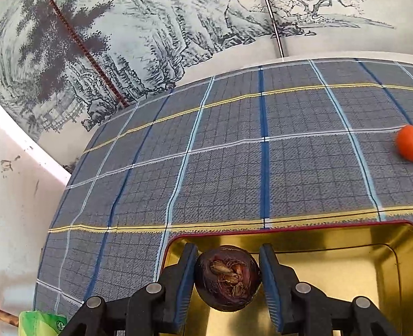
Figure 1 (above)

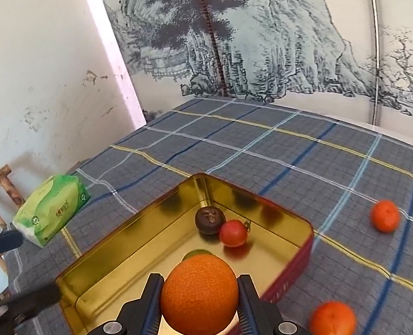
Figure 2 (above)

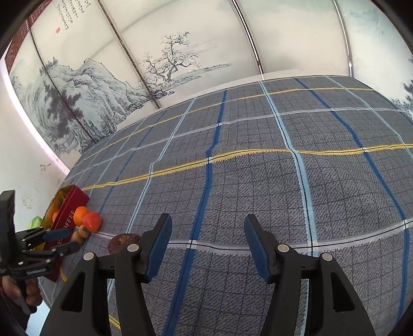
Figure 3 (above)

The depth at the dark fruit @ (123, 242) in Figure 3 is fourteen centimetres.
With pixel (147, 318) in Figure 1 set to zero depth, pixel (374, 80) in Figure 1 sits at eighteen centimetres.
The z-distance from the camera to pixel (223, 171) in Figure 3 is nineteen centimetres.
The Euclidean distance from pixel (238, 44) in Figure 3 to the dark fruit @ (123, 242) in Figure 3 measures sixty-eight centimetres.
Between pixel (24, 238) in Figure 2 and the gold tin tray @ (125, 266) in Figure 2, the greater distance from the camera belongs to pixel (24, 238) in Figure 2.
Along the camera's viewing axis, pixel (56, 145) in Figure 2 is ninety-seven centimetres out.
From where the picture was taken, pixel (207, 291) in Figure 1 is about nine centimetres away.
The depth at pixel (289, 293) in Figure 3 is four centimetres.
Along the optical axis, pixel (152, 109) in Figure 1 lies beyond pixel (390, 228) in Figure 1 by thirty-five centimetres.
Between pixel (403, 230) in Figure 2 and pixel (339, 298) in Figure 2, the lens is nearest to pixel (339, 298) in Figure 2.
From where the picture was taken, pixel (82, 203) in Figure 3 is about twenty-eight centimetres away.
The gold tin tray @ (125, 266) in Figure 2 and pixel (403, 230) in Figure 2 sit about thirty-six centimetres from each other.
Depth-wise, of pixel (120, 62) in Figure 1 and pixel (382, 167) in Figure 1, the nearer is pixel (382, 167) in Figure 1.
